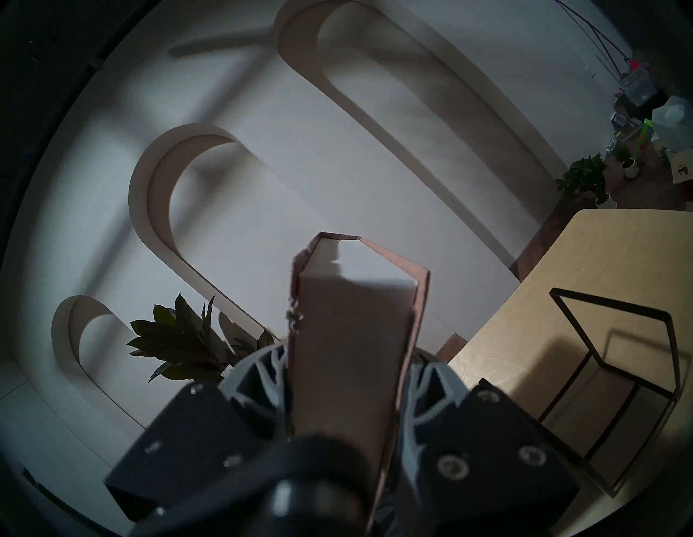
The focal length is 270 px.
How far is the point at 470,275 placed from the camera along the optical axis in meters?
1.502

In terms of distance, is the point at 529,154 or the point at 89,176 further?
the point at 529,154

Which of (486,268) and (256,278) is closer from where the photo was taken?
(486,268)

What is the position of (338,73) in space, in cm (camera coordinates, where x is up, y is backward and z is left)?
(121.8, -152.3, 2.5)

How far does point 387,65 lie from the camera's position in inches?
60.10

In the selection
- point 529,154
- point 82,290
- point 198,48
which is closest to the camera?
point 198,48

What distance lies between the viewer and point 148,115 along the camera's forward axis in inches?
51.40

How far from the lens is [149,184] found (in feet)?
5.016

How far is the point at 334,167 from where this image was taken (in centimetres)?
139.9

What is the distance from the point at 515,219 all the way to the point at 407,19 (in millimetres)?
1476

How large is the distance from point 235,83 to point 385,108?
887mm

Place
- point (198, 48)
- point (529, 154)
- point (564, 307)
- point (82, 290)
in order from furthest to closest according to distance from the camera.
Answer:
point (529, 154) > point (82, 290) > point (198, 48) > point (564, 307)

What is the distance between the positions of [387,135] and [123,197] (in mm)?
1618

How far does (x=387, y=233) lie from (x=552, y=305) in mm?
1113

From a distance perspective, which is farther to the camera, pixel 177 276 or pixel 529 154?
pixel 529 154

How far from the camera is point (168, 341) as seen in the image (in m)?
1.167

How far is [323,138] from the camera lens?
137.9cm

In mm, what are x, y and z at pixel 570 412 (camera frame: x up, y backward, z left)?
(-163, -243, -257)

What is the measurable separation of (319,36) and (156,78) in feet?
3.398

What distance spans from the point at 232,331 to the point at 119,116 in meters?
1.472

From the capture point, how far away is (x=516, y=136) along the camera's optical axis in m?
1.608

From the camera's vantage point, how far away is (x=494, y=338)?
43.1 centimetres

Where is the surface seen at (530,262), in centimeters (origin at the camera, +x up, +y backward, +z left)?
(3.6, -155.3, -118.9)
